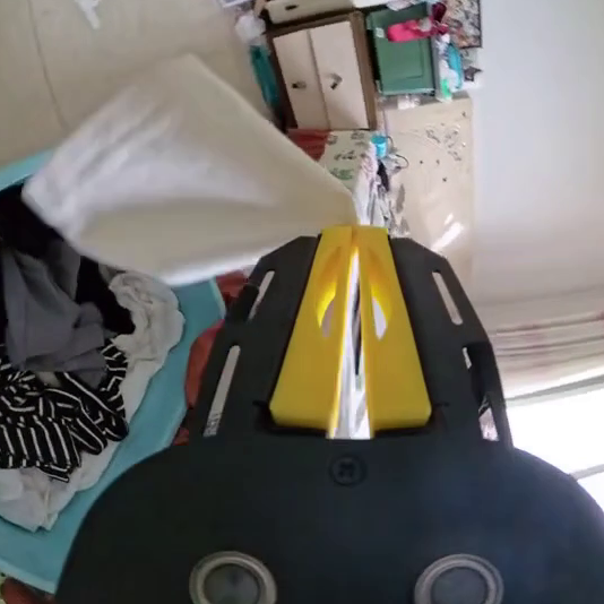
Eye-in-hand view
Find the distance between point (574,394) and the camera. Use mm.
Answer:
2496 mm
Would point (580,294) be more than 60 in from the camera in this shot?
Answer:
Yes
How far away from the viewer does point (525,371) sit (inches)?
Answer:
100.7 in
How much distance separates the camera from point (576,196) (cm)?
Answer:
197.6 cm
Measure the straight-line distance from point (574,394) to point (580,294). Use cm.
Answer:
110.2 cm
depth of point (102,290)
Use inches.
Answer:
27.5 in
